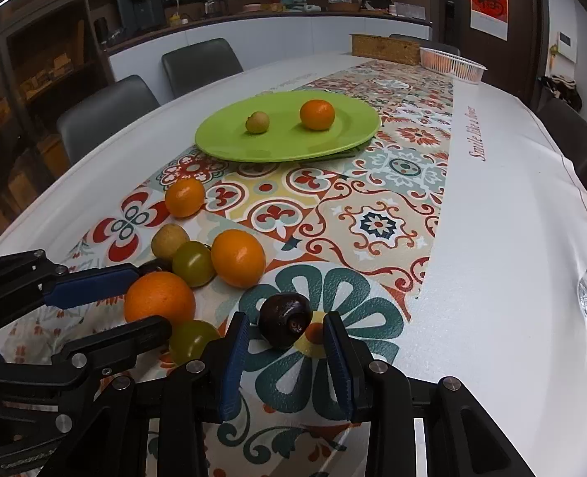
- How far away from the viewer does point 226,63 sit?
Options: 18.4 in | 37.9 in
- 37.9 in
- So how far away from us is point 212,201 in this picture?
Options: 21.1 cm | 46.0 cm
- 21.1 cm
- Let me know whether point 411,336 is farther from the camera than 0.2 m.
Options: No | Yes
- No
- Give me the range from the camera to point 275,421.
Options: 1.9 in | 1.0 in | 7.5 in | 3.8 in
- 3.8 in
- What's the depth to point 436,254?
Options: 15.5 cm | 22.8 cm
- 15.5 cm
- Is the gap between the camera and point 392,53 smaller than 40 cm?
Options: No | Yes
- No
